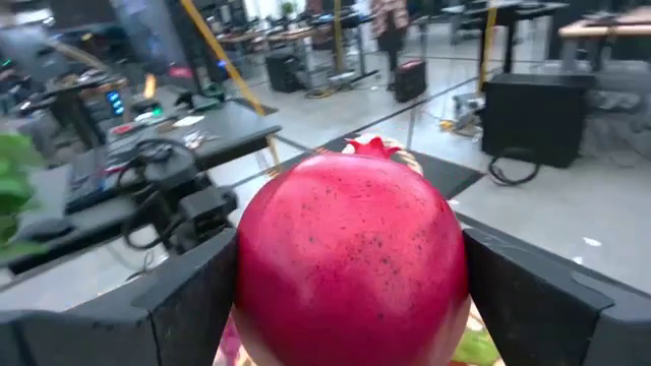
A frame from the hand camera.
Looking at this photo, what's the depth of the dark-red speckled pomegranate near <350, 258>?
Its depth is about 8 cm.

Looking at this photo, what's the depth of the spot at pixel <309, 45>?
Its depth is about 467 cm.

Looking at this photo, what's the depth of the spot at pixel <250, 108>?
Its depth is about 114 cm.

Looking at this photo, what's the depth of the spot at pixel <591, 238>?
Its depth is about 164 cm.

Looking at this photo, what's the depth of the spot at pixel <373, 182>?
Its depth is about 9 cm.

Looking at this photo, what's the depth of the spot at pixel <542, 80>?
Its depth is about 207 cm.

